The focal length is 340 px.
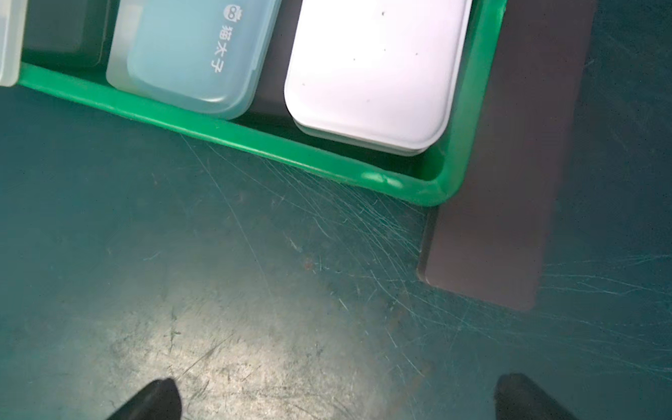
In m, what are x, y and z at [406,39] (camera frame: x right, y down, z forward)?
(0.037, -0.085, 0.182)

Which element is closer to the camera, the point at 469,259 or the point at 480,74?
the point at 480,74

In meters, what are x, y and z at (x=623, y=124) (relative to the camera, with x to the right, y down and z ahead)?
(0.194, -0.053, 0.233)

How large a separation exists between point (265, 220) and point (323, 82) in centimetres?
9.8

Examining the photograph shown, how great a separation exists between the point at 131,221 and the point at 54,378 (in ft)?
0.38

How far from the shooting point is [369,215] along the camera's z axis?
0.23 metres

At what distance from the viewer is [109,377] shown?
0.23 metres

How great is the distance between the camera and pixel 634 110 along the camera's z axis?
23.3cm

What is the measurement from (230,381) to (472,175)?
0.667 ft

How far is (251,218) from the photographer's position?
236 millimetres

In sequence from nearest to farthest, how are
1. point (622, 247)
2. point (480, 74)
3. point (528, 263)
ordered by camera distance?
point (480, 74), point (528, 263), point (622, 247)

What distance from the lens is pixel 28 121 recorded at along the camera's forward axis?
244 mm

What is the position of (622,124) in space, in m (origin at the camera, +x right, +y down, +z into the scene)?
(0.193, -0.053, 0.233)

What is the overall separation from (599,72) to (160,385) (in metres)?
0.30

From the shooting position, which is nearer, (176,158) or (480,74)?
(480,74)

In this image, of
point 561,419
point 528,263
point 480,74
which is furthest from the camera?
point 528,263

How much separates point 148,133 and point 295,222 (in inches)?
4.78

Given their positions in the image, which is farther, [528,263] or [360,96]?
[528,263]

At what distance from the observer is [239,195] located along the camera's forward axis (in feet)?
0.78

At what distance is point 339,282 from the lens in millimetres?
232

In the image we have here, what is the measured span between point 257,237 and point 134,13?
15.4cm

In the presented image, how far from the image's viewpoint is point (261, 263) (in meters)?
0.23

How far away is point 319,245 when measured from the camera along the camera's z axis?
234 mm
